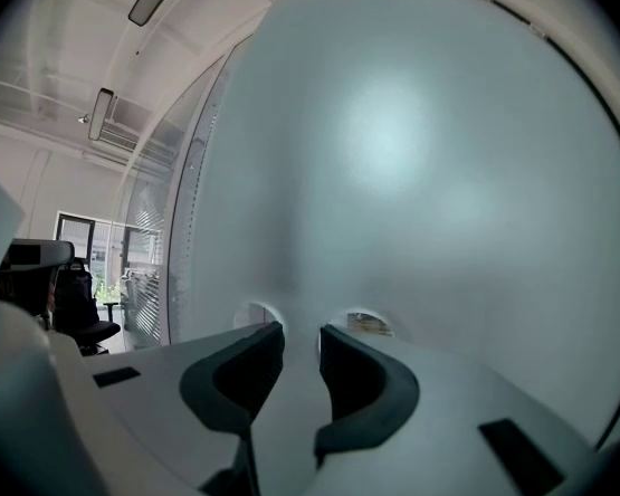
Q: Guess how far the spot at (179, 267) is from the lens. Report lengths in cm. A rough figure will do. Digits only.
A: 44
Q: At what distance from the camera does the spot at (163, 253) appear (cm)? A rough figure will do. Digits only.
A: 47
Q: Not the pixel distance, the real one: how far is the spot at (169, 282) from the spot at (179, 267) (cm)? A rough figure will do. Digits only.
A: 8
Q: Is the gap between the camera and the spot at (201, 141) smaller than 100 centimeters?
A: yes
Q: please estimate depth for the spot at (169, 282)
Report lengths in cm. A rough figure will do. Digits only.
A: 45
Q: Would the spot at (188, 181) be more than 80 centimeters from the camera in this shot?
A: no
